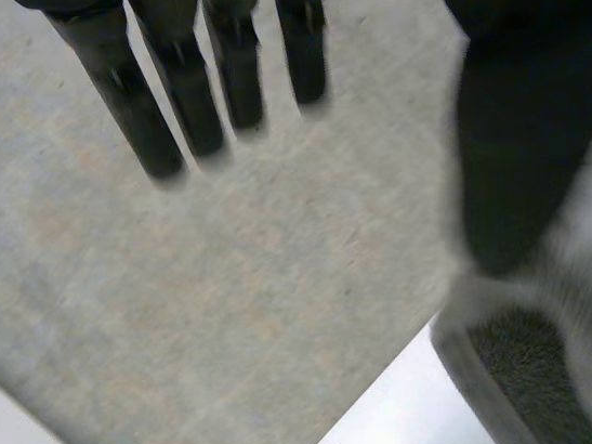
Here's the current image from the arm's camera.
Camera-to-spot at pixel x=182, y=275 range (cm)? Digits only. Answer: 51.5
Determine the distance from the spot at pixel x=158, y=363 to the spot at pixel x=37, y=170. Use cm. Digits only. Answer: 27.1
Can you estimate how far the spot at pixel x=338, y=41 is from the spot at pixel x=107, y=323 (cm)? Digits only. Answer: 44.2
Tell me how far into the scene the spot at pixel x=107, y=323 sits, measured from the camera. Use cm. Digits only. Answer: 51.2
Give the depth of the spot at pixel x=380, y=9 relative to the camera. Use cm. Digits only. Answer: 52.6
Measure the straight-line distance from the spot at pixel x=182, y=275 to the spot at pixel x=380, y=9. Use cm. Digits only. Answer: 40.9
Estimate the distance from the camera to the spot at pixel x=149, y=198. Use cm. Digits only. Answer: 51.4
